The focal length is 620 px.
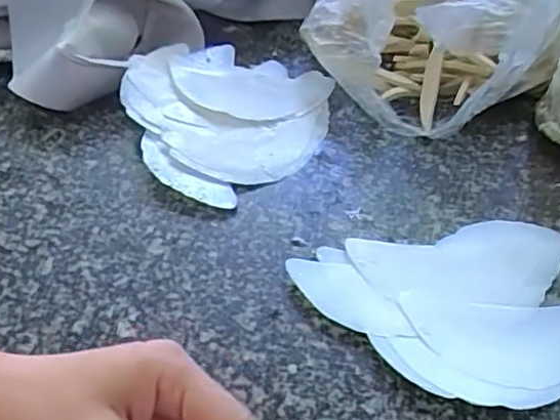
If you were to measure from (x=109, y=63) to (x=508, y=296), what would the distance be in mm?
340

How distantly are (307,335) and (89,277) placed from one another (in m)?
0.138

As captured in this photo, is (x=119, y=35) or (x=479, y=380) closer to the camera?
(x=479, y=380)

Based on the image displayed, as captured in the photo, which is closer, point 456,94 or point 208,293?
point 208,293

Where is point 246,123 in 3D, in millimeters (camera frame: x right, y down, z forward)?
(-24, -65, 467)

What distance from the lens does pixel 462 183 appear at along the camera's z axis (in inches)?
16.74

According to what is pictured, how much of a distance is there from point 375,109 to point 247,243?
15.8 centimetres

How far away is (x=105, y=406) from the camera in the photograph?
0.747 ft

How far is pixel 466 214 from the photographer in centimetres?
40.6

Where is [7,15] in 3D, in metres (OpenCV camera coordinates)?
(-0.218, -0.156, 0.521)

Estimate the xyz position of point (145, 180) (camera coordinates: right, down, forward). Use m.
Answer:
(-0.093, -0.020, 0.442)

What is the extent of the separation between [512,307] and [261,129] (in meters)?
0.221

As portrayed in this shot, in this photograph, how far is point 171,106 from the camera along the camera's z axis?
468mm

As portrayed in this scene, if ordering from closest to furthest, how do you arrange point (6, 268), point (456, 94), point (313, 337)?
1. point (313, 337)
2. point (6, 268)
3. point (456, 94)

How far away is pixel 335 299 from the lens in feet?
1.177

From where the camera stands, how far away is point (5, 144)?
1.571 ft

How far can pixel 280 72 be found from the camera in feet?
1.702

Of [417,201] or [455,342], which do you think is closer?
[455,342]

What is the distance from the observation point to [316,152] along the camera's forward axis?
1.496 feet

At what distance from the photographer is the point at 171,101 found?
0.471 meters

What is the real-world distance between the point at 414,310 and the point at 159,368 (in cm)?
16.4

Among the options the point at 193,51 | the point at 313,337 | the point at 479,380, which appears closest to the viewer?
the point at 479,380

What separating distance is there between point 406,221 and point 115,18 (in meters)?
0.287
